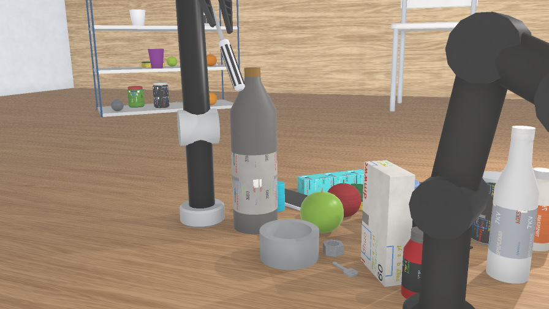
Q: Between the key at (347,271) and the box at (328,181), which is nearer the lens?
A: The key
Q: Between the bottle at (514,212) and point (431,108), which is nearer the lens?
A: The bottle at (514,212)
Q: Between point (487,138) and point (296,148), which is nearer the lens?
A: Point (487,138)
